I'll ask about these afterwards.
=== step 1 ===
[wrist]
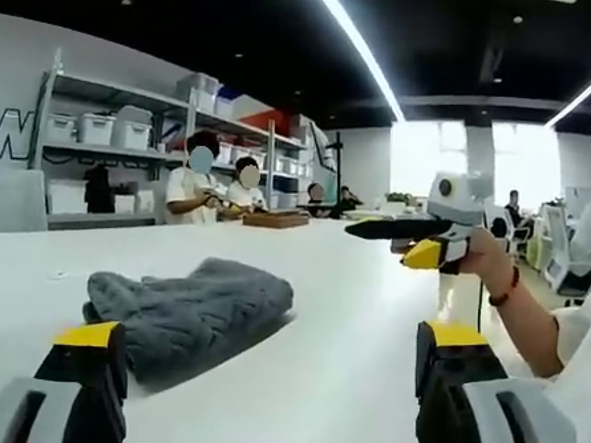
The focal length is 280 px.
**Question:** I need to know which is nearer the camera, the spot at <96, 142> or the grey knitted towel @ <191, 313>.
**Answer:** Looks like the grey knitted towel @ <191, 313>.

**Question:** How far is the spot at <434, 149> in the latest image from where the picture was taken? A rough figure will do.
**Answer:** The camera is 525 cm from the spot at <434, 149> in the latest image.

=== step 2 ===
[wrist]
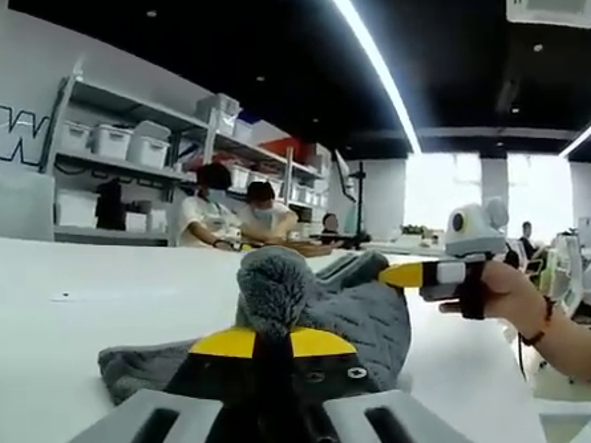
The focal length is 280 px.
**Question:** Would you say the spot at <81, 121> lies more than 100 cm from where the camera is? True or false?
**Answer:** true

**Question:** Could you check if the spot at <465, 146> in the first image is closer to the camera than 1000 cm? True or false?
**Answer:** true

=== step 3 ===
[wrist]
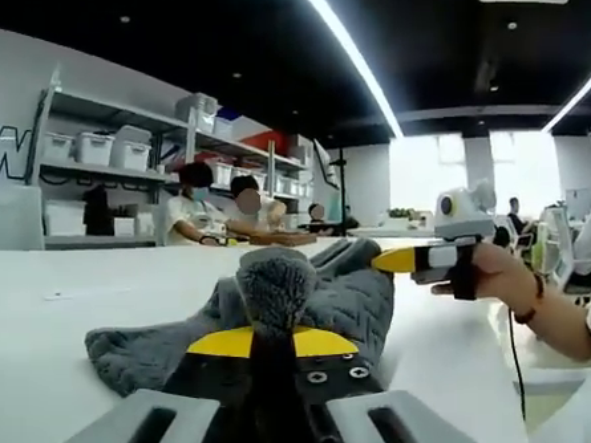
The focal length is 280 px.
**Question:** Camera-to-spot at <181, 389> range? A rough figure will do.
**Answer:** 6 cm, roughly.

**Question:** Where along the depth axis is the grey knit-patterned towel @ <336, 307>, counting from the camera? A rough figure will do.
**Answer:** 18 cm from the camera.

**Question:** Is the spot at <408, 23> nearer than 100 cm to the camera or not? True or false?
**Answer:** false

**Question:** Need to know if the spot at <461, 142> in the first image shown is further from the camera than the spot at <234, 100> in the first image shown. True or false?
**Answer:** true

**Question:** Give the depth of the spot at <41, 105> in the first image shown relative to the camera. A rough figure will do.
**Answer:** It's about 155 cm away.

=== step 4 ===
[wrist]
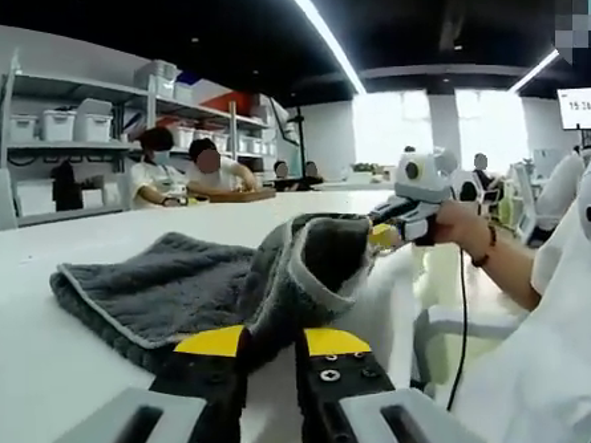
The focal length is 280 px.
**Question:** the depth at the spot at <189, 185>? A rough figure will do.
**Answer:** I'd say 183 cm.

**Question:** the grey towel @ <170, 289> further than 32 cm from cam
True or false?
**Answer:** false

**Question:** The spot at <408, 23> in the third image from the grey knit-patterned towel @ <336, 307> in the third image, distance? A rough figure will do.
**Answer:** Best guess: 319 cm.

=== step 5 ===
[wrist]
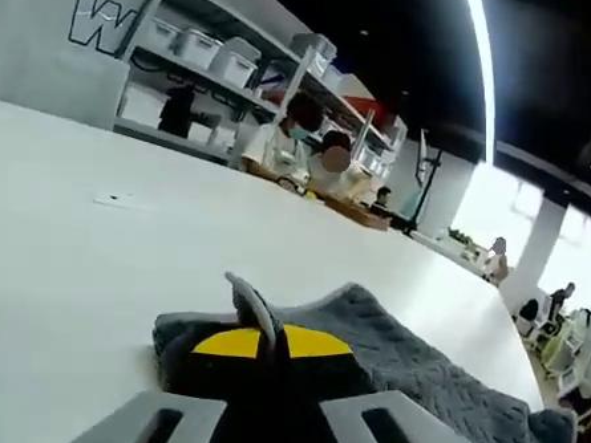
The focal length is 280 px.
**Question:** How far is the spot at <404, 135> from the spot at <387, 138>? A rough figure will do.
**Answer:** The distance is about 99 cm.

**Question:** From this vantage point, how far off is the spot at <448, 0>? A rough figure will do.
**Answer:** Estimated at 162 cm.

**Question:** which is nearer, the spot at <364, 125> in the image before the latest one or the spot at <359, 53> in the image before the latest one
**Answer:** I'd say the spot at <359, 53> in the image before the latest one.

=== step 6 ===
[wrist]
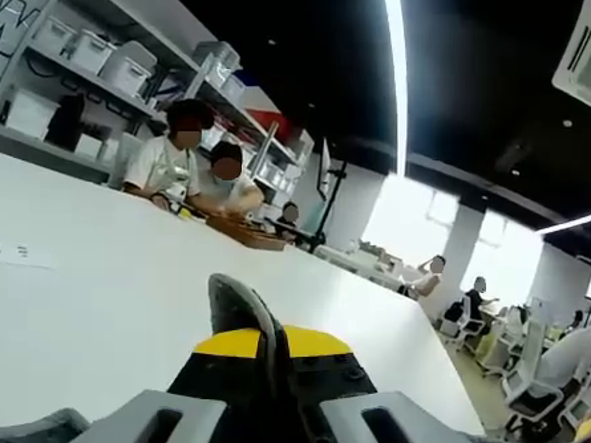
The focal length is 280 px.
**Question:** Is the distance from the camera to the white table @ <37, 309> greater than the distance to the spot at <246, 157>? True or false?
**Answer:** false

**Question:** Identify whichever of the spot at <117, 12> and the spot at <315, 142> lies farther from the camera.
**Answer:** That would be the spot at <315, 142>.

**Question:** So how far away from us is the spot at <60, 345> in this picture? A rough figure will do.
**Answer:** It's about 15 cm away.

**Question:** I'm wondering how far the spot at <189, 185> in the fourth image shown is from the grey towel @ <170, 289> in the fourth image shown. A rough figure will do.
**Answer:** It comes to 174 cm.

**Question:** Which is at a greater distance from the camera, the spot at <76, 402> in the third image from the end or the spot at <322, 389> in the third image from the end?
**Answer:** Looks like the spot at <76, 402> in the third image from the end.

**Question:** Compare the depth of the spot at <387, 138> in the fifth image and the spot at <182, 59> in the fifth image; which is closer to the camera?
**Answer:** The spot at <182, 59> in the fifth image is nearer.

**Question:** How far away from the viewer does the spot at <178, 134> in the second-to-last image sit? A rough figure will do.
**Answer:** Approximately 218 cm.

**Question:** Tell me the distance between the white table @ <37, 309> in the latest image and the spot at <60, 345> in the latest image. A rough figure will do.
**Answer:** About 5 cm, straight-line.

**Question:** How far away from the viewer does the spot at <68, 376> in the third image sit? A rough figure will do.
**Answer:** Somewhere near 15 cm.

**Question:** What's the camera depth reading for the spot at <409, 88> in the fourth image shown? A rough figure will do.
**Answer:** Somewhere near 510 cm.

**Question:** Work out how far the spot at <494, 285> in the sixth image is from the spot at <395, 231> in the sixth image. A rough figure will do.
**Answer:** Straight line: 257 cm.

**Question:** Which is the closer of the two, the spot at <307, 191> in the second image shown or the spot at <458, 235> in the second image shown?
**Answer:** It's the spot at <458, 235> in the second image shown.

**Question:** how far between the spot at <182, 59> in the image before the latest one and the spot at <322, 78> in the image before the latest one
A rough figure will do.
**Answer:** About 163 cm.

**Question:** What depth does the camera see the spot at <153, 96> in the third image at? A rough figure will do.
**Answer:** Its depth is about 278 cm.

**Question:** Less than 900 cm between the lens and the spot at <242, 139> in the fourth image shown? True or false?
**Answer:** true

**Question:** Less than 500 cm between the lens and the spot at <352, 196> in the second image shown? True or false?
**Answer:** true

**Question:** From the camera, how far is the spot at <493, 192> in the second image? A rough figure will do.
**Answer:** That's 481 cm.

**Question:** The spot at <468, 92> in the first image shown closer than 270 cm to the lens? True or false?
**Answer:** false

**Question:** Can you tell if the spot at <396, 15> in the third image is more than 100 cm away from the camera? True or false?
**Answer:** true

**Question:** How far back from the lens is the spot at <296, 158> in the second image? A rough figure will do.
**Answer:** 497 cm.

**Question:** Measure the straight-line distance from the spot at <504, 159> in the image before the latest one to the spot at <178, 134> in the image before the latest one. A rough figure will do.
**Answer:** Close to 571 cm.

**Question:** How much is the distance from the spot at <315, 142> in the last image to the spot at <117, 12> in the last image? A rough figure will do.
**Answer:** It's about 469 cm.

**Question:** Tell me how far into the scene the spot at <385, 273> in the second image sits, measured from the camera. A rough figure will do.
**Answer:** About 27 cm.

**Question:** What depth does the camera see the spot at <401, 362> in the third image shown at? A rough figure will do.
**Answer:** Around 24 cm.

